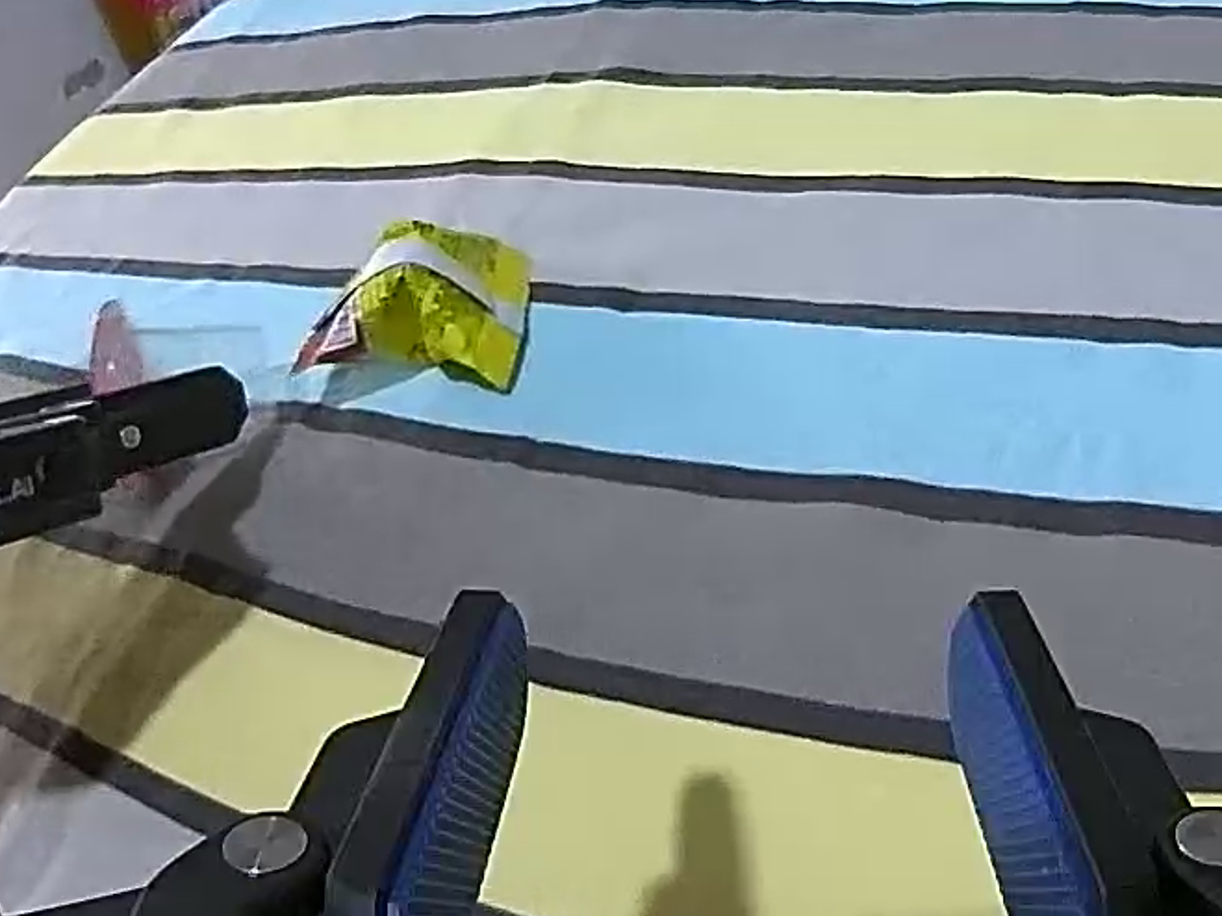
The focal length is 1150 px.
Query: Jaw opening for the packet (centimeters)? No need to be exact.
Result: Approximately 5 cm.
Query: Distance of the packet from the lens (centimeters)? No need to be exact.
Result: Approximately 26 cm.
